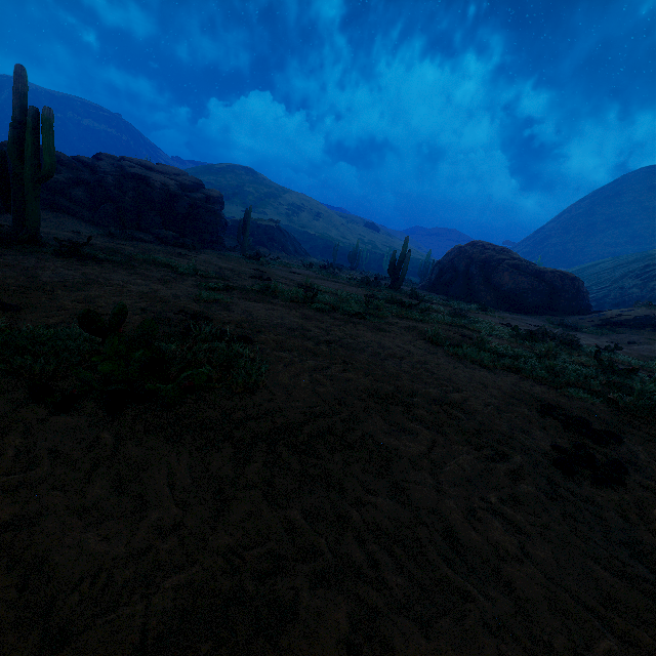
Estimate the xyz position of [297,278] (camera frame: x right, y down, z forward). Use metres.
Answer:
(-1.26, -2.07, 13.64)

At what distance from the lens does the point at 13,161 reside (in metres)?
7.34

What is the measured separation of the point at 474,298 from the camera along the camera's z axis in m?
22.1

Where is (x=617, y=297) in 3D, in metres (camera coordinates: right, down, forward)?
(32.25, -3.37, 36.53)

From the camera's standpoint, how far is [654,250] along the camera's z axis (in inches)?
2109

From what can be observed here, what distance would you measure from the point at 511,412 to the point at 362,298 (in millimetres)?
8408

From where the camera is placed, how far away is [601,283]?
44.2 m

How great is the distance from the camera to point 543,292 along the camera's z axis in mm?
21000

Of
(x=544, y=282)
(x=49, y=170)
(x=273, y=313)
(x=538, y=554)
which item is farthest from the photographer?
(x=544, y=282)

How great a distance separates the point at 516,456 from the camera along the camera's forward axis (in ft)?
8.68

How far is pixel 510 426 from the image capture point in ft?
10.8

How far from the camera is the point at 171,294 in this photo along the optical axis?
6074 mm

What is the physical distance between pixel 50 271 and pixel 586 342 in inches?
640

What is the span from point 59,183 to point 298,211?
2429 inches

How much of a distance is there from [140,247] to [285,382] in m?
12.1

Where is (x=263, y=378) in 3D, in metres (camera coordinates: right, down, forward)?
(-0.62, 0.49, 3.17)

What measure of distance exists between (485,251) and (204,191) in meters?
21.0

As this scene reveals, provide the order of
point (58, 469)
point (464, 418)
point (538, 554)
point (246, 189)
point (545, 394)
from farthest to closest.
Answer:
point (246, 189) > point (545, 394) > point (464, 418) > point (538, 554) > point (58, 469)

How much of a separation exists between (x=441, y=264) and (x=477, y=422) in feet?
85.9

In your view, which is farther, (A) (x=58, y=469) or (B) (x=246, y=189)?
(B) (x=246, y=189)

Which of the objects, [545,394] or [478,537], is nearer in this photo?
[478,537]

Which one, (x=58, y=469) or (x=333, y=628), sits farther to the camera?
(x=58, y=469)

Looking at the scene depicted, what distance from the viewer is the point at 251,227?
3634 cm
